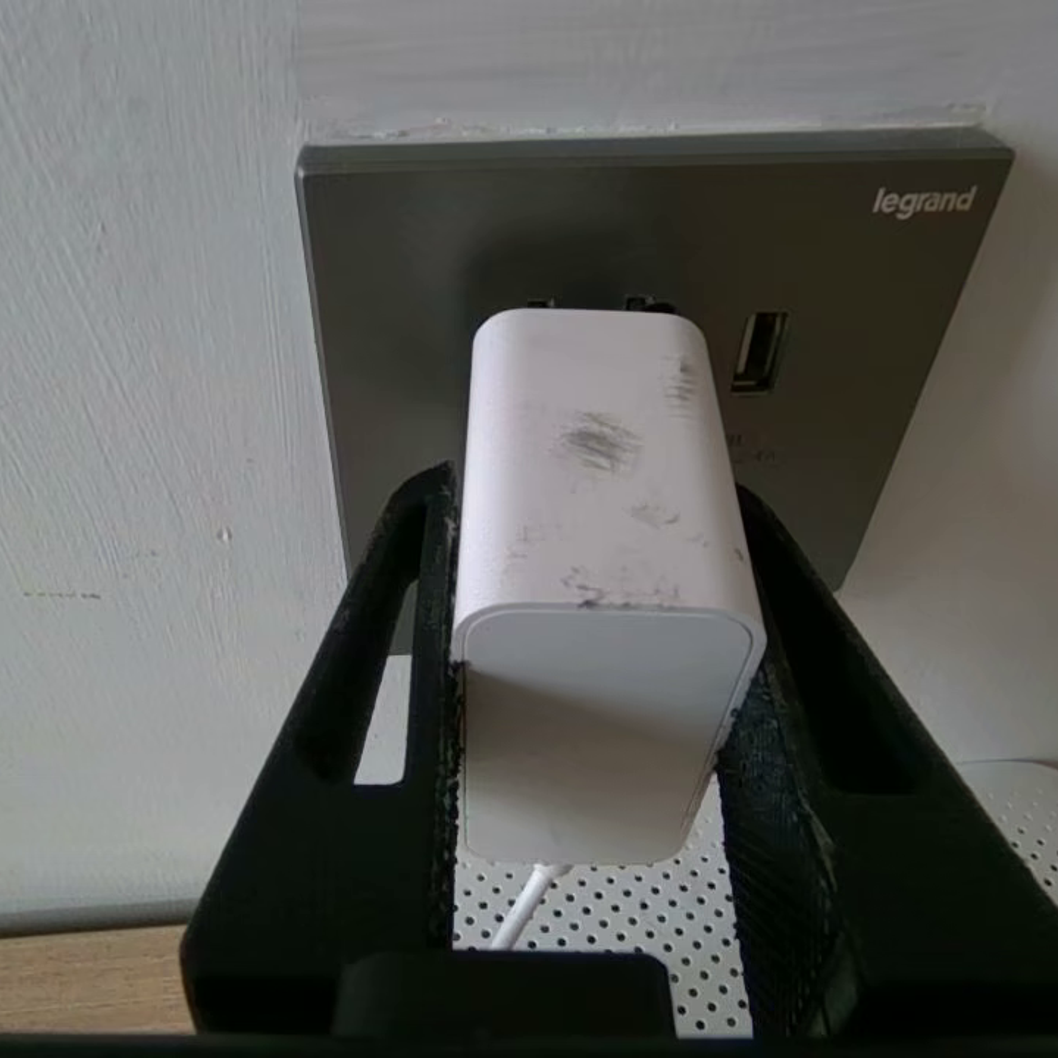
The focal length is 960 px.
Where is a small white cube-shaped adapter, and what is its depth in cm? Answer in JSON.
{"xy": [606, 600], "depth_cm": 8.6}
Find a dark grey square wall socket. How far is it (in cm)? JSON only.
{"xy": [795, 237], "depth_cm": 12.0}
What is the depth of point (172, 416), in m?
0.145
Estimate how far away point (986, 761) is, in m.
0.240
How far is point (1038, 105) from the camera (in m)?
0.122
